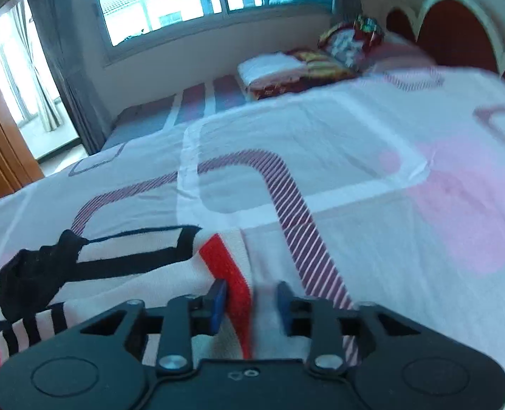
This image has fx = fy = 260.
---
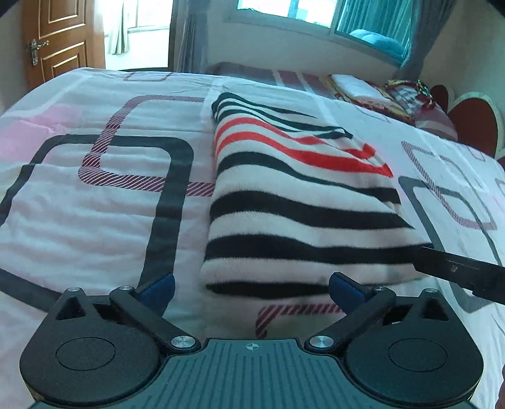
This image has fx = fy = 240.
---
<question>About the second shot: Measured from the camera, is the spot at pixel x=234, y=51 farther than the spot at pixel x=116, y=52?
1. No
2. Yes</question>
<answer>1</answer>
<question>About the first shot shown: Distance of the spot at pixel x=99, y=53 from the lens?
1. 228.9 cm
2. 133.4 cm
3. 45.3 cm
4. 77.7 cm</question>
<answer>2</answer>
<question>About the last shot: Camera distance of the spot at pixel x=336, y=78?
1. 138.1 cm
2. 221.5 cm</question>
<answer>1</answer>
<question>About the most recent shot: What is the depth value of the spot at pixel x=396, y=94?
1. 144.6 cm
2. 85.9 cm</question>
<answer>1</answer>
